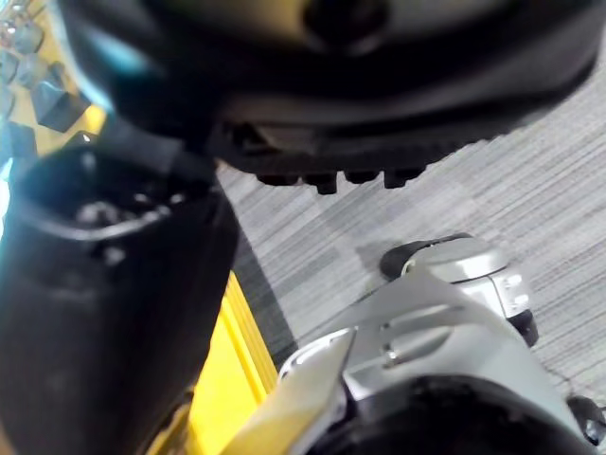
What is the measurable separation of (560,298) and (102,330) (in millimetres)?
704

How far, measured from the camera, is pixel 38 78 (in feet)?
1.959

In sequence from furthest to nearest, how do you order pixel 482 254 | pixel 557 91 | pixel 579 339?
1. pixel 579 339
2. pixel 482 254
3. pixel 557 91

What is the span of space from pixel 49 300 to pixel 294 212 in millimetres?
638

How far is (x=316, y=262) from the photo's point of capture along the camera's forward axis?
64.7 cm

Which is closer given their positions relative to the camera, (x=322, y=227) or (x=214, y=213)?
(x=214, y=213)

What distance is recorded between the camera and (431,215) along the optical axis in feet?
1.956

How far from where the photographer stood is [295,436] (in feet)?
0.243

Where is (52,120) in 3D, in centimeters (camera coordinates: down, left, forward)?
(-23.6, 54.5, 59.3)

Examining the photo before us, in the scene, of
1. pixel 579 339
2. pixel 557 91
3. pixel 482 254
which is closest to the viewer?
pixel 557 91

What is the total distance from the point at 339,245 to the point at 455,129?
0.583 m

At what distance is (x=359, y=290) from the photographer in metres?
0.616

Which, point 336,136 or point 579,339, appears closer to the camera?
point 336,136

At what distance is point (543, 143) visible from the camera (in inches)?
21.83

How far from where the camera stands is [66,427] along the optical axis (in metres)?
0.041

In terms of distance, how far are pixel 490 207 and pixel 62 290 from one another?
2.177 ft

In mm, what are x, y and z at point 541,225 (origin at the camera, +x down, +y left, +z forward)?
(-14, -440, 546)

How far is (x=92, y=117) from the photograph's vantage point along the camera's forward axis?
0.565 m

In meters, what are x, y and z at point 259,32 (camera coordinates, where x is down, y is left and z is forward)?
(-0.027, 0.007, 0.039)

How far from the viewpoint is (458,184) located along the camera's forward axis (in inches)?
23.19

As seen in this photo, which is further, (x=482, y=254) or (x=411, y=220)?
(x=411, y=220)

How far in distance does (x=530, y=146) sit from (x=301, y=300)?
56.3cm

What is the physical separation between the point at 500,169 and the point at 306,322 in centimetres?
51.3
